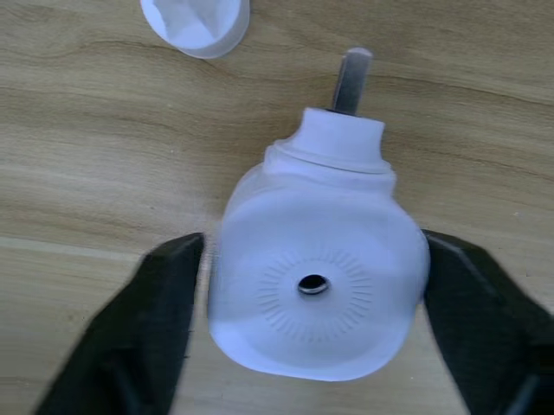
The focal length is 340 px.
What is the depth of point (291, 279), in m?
0.085
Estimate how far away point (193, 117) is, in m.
0.108
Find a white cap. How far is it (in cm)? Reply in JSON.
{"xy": [204, 29], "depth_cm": 8.6}
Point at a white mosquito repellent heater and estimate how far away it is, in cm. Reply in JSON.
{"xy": [318, 281], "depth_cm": 8.8}
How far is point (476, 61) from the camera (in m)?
0.102
